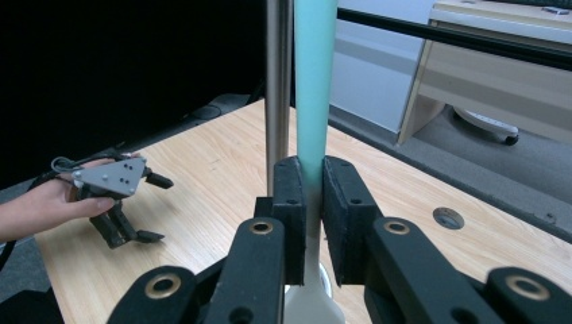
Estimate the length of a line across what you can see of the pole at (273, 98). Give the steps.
Real size ≈ 1.8 cm
Edge pixels: (264, 98), (289, 98)
Apparent size = 289 - 264 = 25 px
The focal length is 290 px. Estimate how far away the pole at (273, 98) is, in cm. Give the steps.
Depth = focal length × real size / apparent size = 290 × 1.8 / 25 = 20.9 cm
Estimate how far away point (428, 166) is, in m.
1.554
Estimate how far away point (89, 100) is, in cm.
140.8
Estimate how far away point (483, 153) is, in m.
1.653
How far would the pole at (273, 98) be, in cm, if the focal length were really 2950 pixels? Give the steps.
Depth = focal length × real size / apparent size = 2950 × 1.8 / 25 = 212.4 cm
